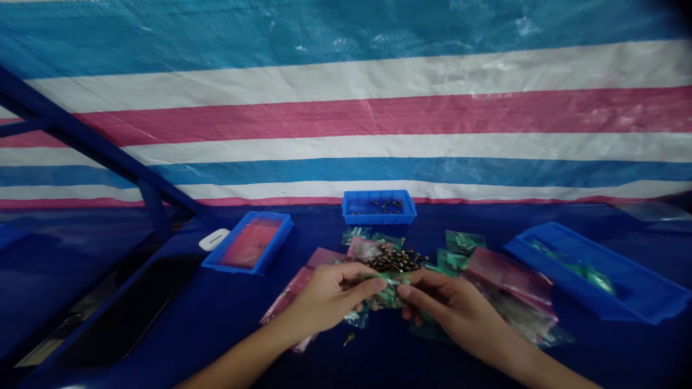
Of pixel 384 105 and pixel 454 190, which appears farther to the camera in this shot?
pixel 454 190

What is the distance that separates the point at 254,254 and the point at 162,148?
0.333 metres

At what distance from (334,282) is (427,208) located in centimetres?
34.4

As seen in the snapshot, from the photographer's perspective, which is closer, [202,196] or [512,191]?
[512,191]

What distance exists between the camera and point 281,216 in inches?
14.30

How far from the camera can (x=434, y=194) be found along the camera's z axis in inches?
15.96

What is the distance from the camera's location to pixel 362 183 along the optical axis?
16.03 inches

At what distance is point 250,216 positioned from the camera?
371mm

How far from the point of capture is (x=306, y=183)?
0.413 m

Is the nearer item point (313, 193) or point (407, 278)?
point (407, 278)

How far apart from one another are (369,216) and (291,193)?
0.703ft

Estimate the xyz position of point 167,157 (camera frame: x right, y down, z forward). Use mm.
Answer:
(-368, -104, 352)

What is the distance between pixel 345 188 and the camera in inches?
16.26

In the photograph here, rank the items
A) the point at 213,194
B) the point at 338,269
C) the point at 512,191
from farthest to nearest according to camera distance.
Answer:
the point at 213,194 → the point at 512,191 → the point at 338,269

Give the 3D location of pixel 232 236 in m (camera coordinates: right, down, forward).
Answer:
(-0.219, 0.104, 0.331)

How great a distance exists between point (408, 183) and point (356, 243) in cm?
21.9

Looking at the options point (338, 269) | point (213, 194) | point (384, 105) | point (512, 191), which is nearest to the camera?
point (338, 269)

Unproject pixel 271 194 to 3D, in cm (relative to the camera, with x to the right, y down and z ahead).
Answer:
(-19.0, -0.5, 43.8)

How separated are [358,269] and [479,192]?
1.145 ft

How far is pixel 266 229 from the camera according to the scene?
1.140 ft

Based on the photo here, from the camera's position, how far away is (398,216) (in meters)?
0.348

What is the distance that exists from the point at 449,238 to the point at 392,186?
183mm

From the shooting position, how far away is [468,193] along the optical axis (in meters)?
0.384
